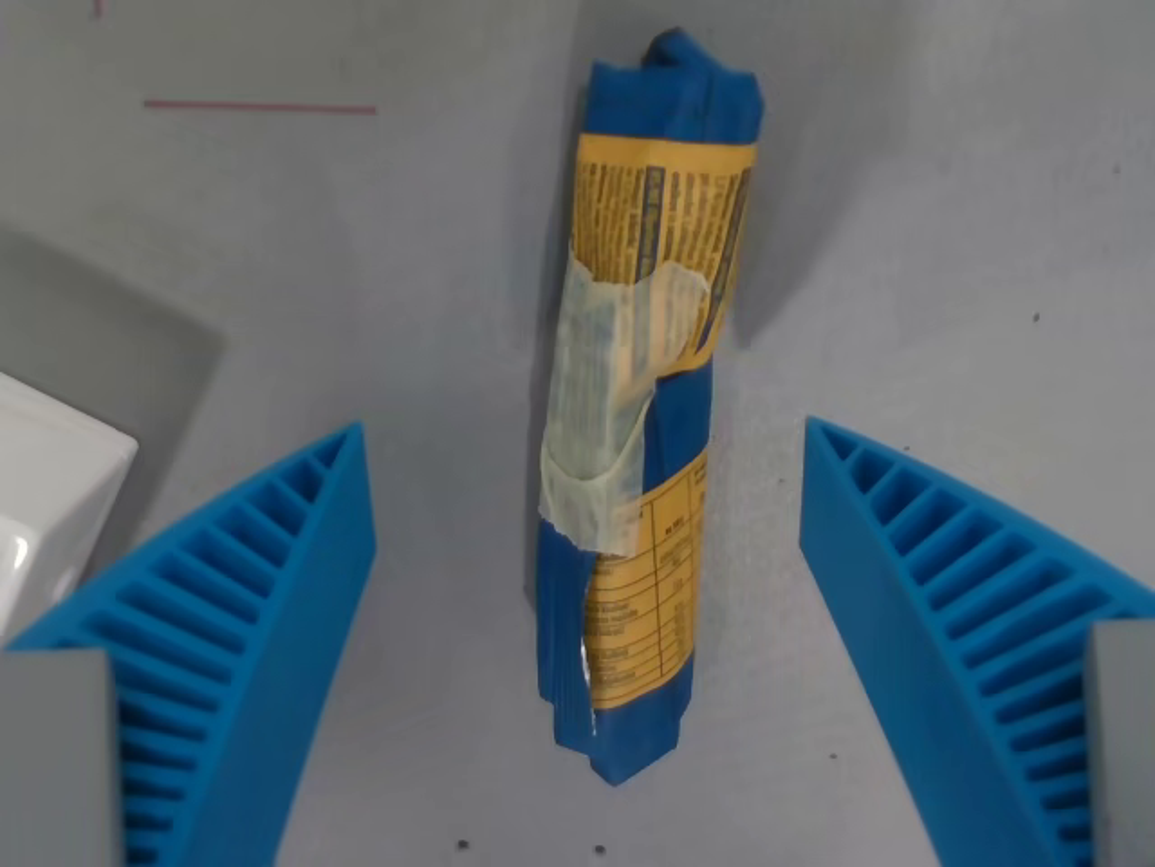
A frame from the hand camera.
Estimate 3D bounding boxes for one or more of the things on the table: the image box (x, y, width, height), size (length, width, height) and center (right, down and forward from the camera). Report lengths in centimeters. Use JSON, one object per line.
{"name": "blue rolled plastic package", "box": [536, 31, 227, 753], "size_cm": [15.0, 3.4, 3.5], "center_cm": [1.1, 0.0, 22.3]}

